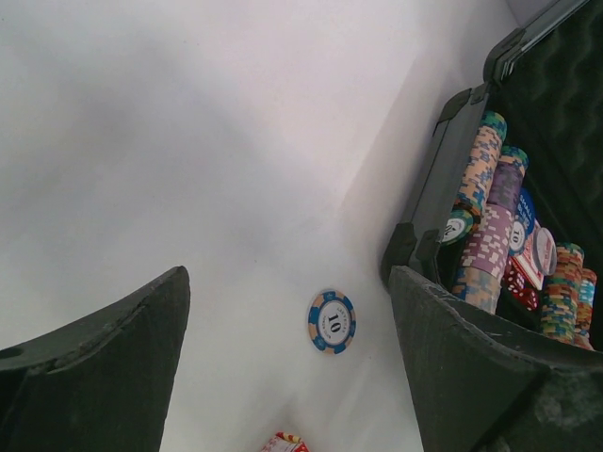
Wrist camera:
Question: how far away is the surface at (164, 100) from the camera in this shot
(in cm) Roughly is fine. Format: JSON
Answer: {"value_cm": 21}

Question: Relative to the surface at (157, 433), how far back does the surface at (9, 344) sit, in cm? Roughly is fine. Format: JSON
Answer: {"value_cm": 4}

Question: Pick the nearer of the surface at (445, 373) and the surface at (271, 216). Format: JSON
Answer: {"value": "surface at (445, 373)"}

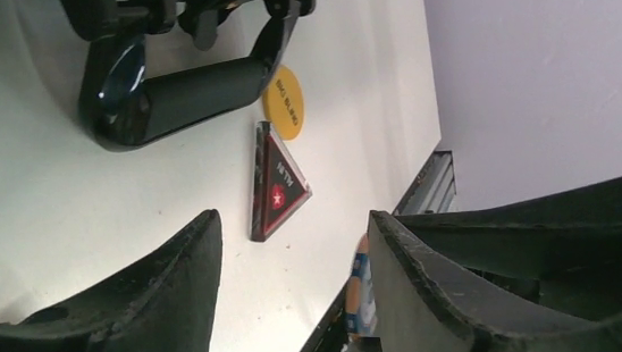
Question: how far away is the surface at (328, 336) from the camera in this shot
(in cm) Roughly is fine. Format: JSON
Answer: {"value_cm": 37}

Question: Relative to the surface at (72, 313), how far back does the surface at (297, 182) sit, in cm? Roughly is fine. Format: JSON
Answer: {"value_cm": 24}

Question: Pick the nearer of the surface at (446, 325) and the surface at (265, 242). Format: JSON
Answer: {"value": "surface at (446, 325)"}

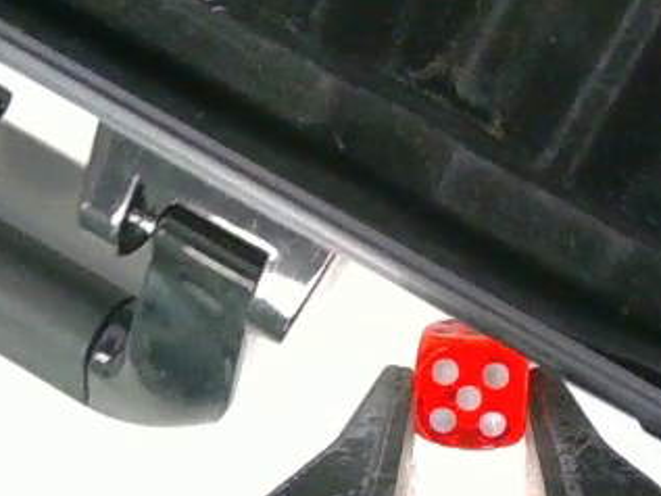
Question: how far away is the surface at (178, 434) from the camera in this shot
(in cm) Roughly is fine. Format: JSON
Answer: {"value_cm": 18}

Question: Pick the nearer of the surface at (549, 317) and the surface at (395, 7). Format: JSON
Answer: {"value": "surface at (549, 317)"}

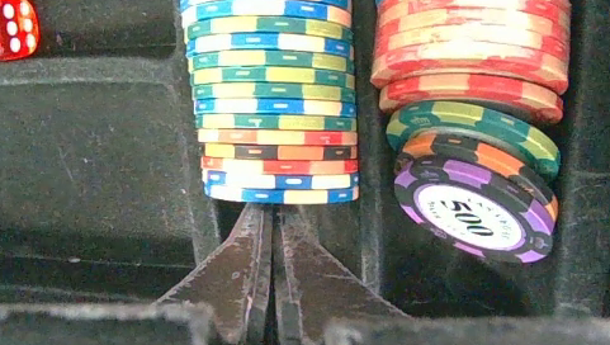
Question: how far away is the surface at (359, 57) from the camera in this shot
(in cm) Roughly is fine. Format: JSON
Answer: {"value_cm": 13}

Question: Pick the nearer of the surface at (382, 182) and the surface at (450, 70). Format: JSON
Answer: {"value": "surface at (450, 70)"}

